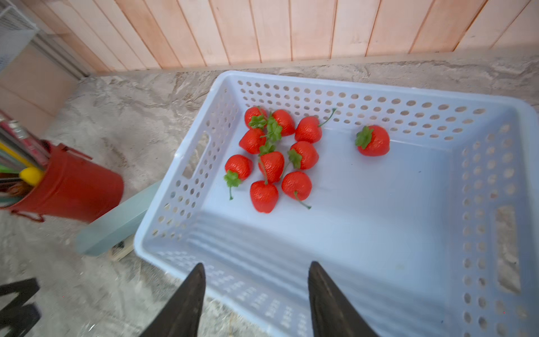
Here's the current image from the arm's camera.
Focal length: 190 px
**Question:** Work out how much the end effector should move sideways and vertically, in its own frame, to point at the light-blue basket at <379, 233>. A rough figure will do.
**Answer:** right: 15 centimetres / down: 8 centimetres

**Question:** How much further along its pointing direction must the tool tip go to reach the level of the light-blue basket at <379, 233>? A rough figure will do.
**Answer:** 11 centimetres

